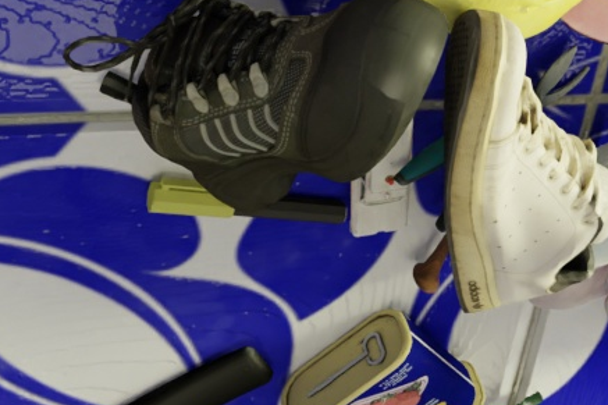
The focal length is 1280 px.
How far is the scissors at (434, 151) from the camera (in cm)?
80.3
